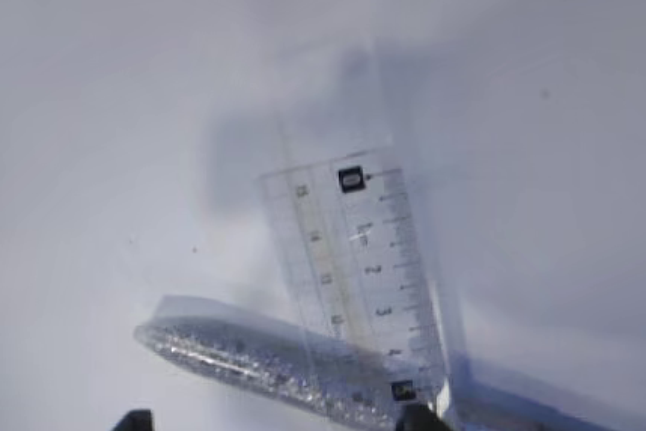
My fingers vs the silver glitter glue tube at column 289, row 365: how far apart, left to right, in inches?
Probably 0.2 inches right.
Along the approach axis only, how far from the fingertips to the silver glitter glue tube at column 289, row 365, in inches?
The silver glitter glue tube at column 289, row 365 is 2.3 inches ahead.
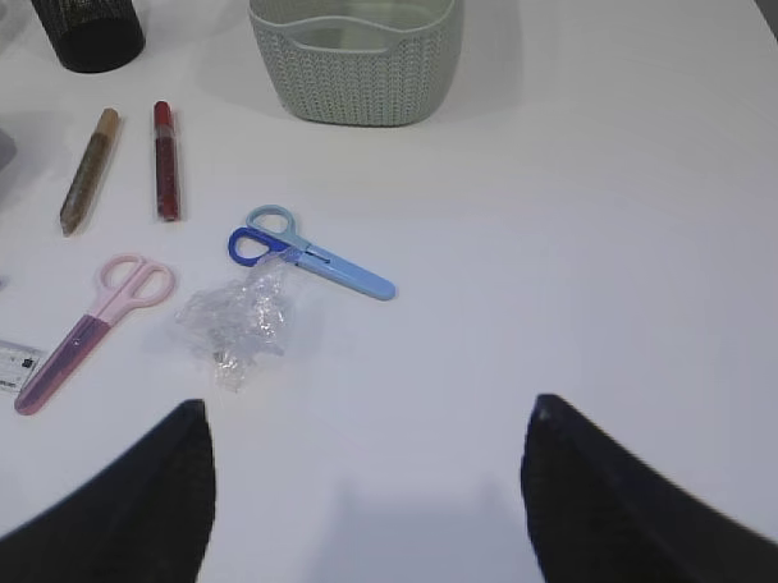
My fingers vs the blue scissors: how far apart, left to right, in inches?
Probably 1.2 inches left.
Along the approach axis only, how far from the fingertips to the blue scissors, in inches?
The blue scissors is 11.5 inches ahead.
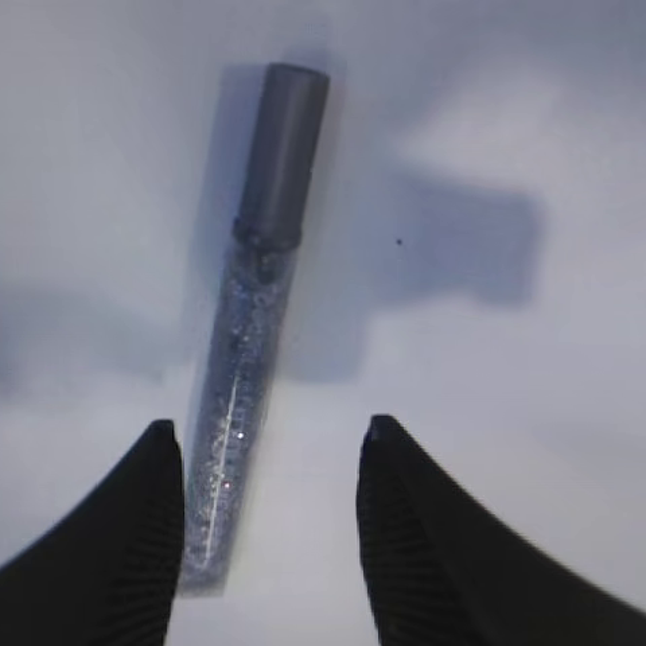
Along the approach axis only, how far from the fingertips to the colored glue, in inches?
The colored glue is 1.2 inches ahead.
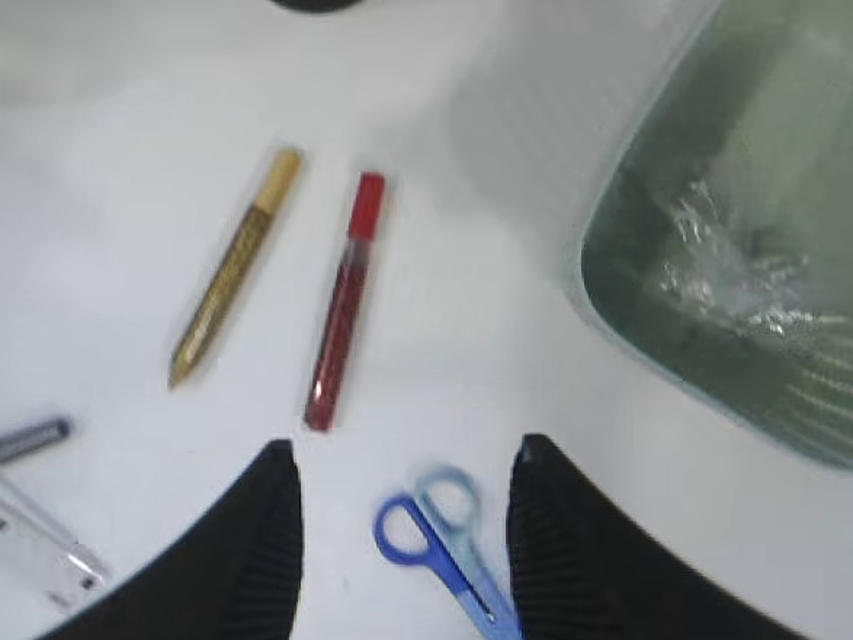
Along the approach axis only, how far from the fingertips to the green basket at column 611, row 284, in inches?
The green basket at column 611, row 284 is 8.3 inches ahead.
